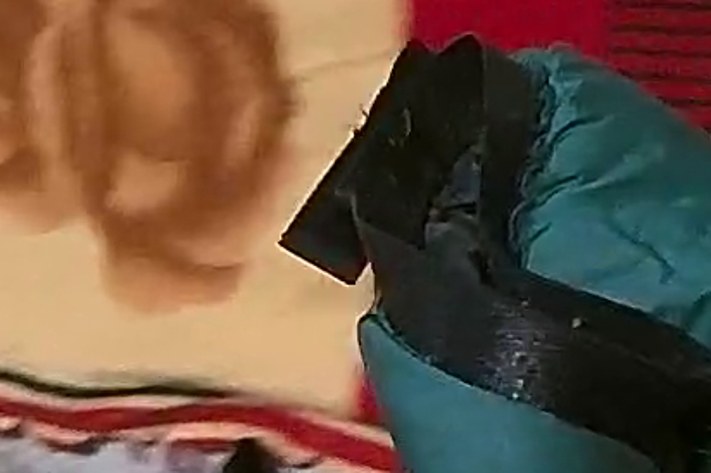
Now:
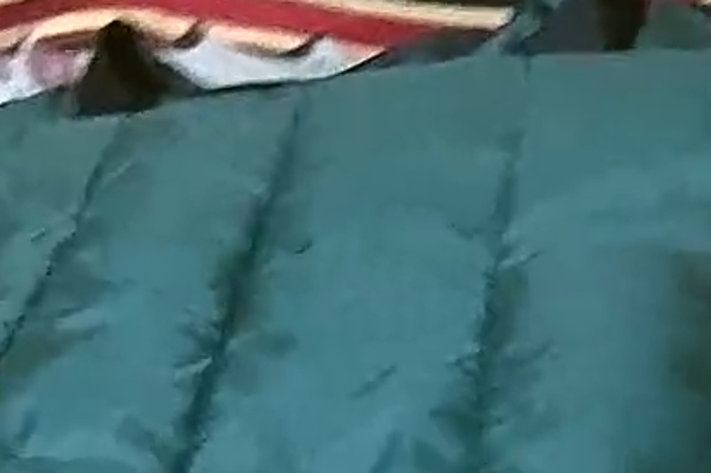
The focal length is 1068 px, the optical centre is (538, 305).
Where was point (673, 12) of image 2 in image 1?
out of view
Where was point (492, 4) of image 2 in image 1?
hidden
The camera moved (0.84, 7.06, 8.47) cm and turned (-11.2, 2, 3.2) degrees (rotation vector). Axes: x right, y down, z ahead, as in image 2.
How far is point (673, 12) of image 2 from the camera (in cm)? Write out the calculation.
Same point in image 1: out of view, so can't triangulate
Estimated depth ≈ 28.5 cm
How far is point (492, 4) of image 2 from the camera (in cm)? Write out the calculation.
Same point in image 1: hidden, so can't triangulate
Estimated depth ≈ 29.8 cm
